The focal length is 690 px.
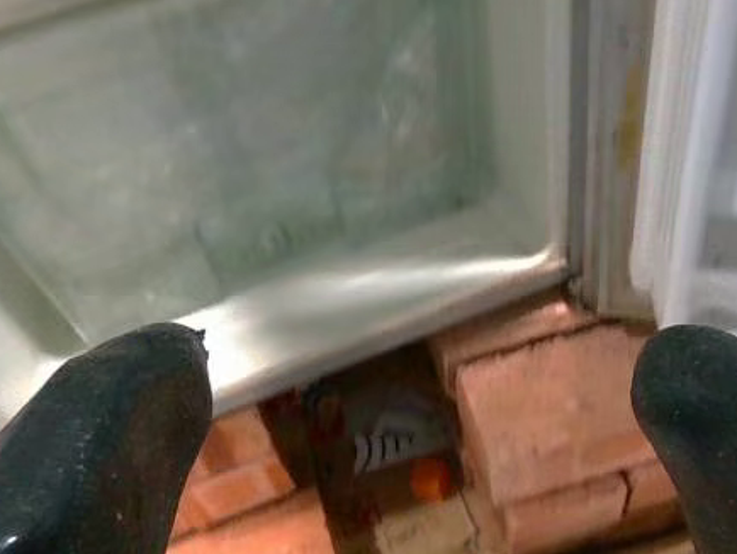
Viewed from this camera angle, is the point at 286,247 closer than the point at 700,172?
No

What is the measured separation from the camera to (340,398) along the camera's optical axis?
0.742 meters

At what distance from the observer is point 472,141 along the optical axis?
54.4cm

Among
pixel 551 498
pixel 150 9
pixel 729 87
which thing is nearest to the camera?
pixel 729 87

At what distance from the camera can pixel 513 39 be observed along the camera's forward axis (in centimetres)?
44.9

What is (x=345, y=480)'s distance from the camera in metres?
0.674

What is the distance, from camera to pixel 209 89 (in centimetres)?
45.2

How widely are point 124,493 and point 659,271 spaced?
1.142 ft

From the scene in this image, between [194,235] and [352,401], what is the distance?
0.304 meters

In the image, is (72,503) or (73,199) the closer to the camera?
(72,503)

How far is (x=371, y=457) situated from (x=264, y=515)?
0.136m

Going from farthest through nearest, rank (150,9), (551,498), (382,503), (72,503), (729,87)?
(382,503) → (551,498) → (150,9) → (729,87) → (72,503)

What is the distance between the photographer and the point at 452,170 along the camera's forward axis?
0.553 metres

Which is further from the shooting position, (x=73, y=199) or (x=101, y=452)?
(x=73, y=199)

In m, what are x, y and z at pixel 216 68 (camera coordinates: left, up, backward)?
(0.095, 0.130, -0.445)

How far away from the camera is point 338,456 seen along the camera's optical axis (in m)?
0.695

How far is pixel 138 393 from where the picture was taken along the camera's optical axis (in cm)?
7.5

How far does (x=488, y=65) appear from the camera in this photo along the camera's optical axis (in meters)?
0.495

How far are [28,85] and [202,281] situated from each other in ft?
0.603

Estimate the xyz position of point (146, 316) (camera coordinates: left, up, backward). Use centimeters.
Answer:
(17.1, -3.2, -53.8)

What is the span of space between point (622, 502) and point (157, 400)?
0.503 m

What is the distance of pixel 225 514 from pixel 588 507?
30.1cm

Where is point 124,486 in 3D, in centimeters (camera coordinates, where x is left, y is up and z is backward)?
(2.5, -2.2, -7.0)
